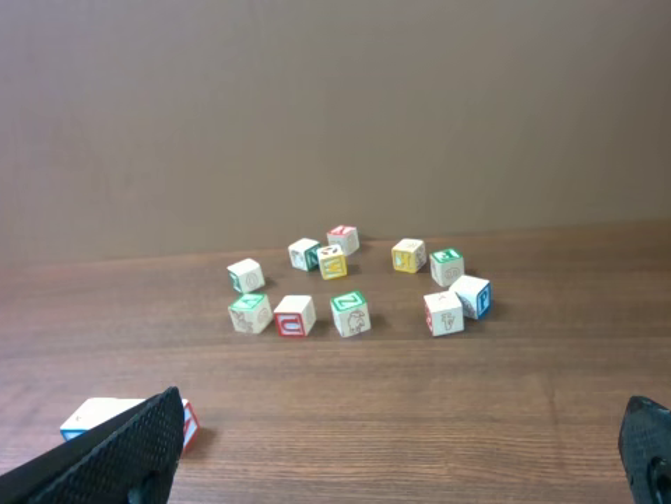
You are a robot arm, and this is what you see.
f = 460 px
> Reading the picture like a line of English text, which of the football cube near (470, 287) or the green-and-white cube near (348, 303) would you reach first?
The green-and-white cube.
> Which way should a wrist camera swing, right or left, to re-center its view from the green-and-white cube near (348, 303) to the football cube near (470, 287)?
Right.
